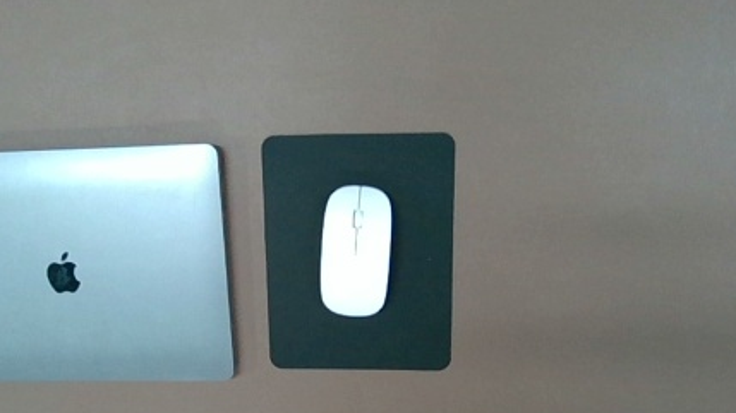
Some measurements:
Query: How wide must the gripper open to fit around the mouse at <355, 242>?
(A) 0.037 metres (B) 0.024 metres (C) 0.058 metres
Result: (C) 0.058 metres
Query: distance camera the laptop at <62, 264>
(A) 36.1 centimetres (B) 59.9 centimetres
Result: (B) 59.9 centimetres
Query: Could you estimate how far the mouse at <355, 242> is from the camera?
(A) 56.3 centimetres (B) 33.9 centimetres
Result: (A) 56.3 centimetres
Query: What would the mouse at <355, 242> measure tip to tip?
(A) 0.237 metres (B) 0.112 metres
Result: (B) 0.112 metres
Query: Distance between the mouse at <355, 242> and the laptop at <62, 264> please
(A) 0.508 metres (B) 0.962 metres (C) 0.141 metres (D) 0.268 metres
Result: (D) 0.268 metres
